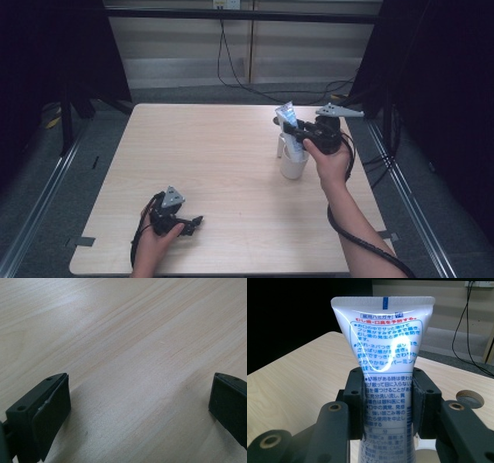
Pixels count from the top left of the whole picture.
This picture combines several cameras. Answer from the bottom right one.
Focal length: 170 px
How far from the camera would you say the upright toothpaste tube near [384, 351] is?
[A] 15 inches
[B] 4 inches
[C] 2 inches
[D] 7 inches
Answer: B
How far from the camera would you say the spot at [425, 289] is?
[A] 137 inches
[B] 81 inches
[C] 28 inches
[D] 48 inches
Answer: D
How far from the camera would you say the spot at [429, 296] is?
[A] 26 inches
[B] 48 inches
[C] 92 inches
Answer: B
How far from the camera would you say the spot at [395, 410] is?
[A] 3 inches
[B] 2 inches
[C] 1 inch
Answer: A
